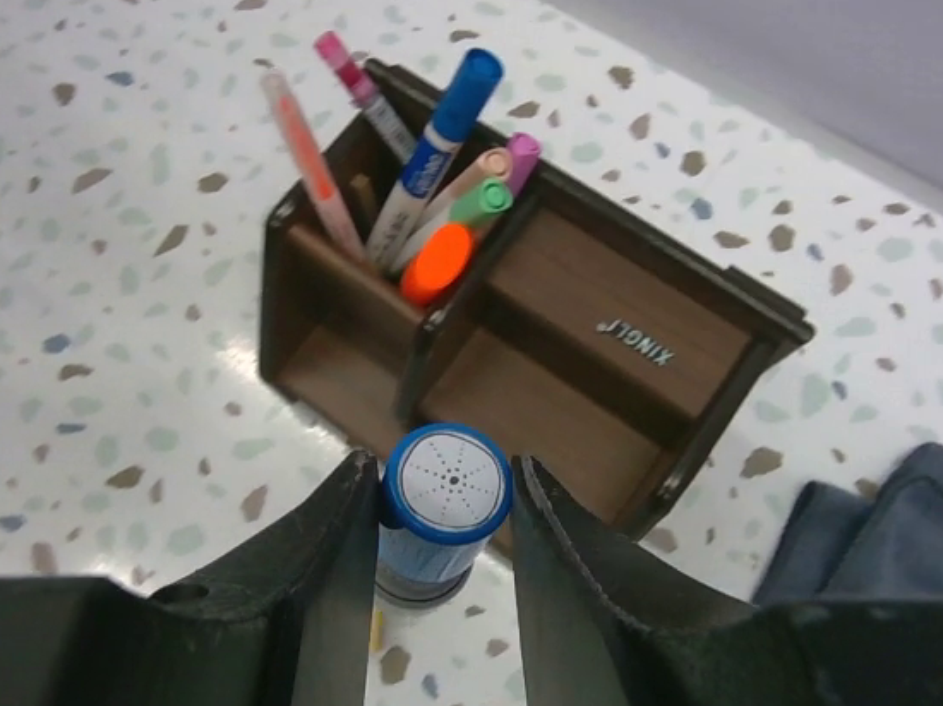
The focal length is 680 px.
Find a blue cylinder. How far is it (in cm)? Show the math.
Position in the image: (432, 571)
Opposite edges: (382, 511), (505, 521)
Apparent size = sqrt((505 - 382)**2 + (521 - 511)**2) = 123 px
Real size ~ 2.5 cm
Distance from the camera = focal length * real size / apparent size = 680 * 2.5 / 123 = 13.8 cm
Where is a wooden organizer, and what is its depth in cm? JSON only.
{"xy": [609, 362], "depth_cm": 24.6}
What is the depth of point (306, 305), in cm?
31.8
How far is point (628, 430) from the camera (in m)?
0.277
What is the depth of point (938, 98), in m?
0.376
